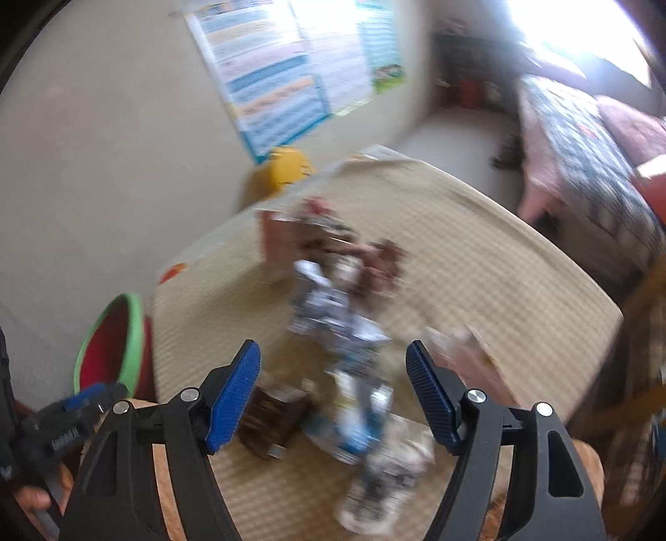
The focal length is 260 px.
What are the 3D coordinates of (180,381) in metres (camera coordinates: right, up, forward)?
(-0.191, -0.127, 0.260)

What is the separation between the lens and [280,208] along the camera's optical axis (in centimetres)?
41.9

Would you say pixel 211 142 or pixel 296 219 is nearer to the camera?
pixel 296 219

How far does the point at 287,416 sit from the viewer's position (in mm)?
196

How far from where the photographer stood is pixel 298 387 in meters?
0.230

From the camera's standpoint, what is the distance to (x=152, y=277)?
1.805 ft

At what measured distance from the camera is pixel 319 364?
0.788 ft

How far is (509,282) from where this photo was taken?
235mm

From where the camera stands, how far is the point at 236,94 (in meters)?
0.535

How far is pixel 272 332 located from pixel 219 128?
0.594 m

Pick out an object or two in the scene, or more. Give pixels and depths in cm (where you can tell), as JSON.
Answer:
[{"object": "patterned cover", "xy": [583, 166]}, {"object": "brown packet", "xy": [274, 420], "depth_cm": 19.9}, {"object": "bin", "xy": [112, 357]}, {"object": "beige woven mat", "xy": [478, 258], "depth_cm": 26.5}]

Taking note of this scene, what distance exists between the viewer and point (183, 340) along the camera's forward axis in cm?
29.8

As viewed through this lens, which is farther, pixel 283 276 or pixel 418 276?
pixel 283 276

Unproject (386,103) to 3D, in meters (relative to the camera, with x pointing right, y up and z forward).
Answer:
(0.280, 0.940, 1.105)

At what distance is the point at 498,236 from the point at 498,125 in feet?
6.314

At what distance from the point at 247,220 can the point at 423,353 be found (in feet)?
1.317

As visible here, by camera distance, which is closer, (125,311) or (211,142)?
(125,311)

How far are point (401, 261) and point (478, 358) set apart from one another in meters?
0.148
